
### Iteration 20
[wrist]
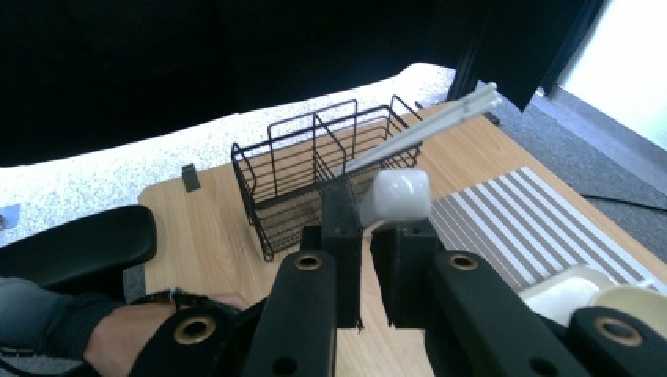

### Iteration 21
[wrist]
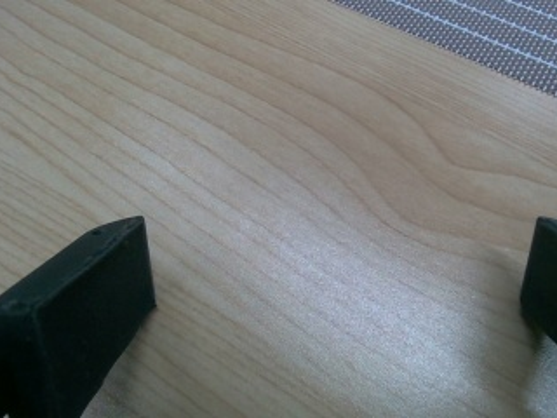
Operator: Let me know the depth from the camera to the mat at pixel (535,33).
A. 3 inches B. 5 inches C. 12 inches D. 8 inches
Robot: B. 5 inches
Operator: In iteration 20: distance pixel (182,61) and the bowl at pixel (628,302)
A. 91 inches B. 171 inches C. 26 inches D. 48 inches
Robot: D. 48 inches
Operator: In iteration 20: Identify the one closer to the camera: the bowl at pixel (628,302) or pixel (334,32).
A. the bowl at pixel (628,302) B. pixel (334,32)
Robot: A. the bowl at pixel (628,302)
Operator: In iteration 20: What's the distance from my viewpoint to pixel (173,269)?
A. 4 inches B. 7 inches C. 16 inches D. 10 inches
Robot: C. 16 inches
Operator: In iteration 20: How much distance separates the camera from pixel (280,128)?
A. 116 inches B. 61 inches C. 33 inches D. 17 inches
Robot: B. 61 inches
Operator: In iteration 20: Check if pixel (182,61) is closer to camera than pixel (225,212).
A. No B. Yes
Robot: A. No
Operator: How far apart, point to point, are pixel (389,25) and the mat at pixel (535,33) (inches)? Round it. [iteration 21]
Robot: 2 inches.
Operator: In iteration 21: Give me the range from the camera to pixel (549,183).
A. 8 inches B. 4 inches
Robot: B. 4 inches
